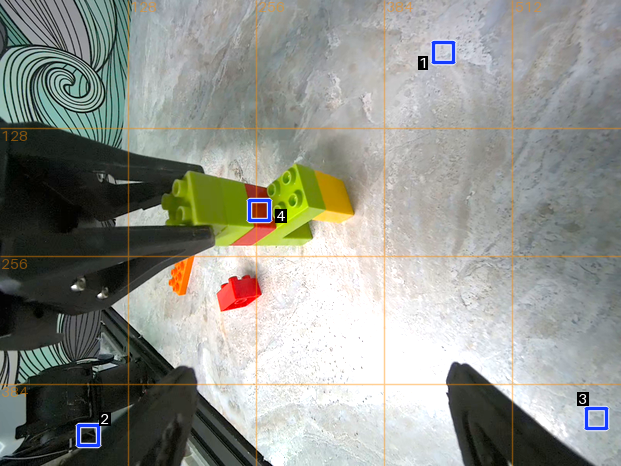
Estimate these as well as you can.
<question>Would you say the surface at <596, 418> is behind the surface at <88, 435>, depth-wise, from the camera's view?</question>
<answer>No.</answer>
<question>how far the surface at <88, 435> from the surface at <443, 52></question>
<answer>61.6 centimetres.</answer>
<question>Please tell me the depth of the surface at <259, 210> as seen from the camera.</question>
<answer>18.8 centimetres.</answer>
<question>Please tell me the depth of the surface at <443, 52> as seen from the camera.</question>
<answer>16.9 centimetres.</answer>
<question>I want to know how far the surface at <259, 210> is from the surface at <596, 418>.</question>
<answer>21.0 centimetres.</answer>
